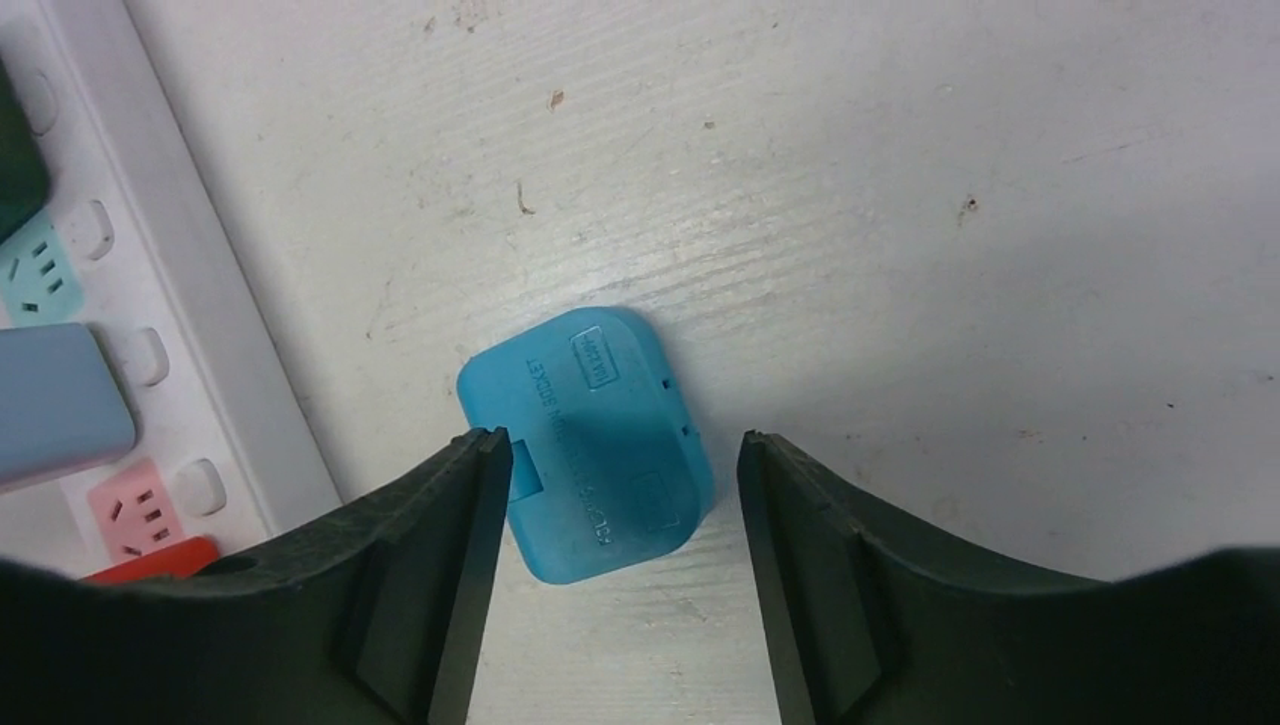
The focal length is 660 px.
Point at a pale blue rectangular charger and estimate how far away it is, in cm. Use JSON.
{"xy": [571, 385], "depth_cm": 16.3}
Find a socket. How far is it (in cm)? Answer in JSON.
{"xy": [41, 295], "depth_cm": 20.2}
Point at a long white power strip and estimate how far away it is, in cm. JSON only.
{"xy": [224, 456], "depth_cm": 18.6}
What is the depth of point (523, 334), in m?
0.167
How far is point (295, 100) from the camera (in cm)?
20.2
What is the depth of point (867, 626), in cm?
7.1
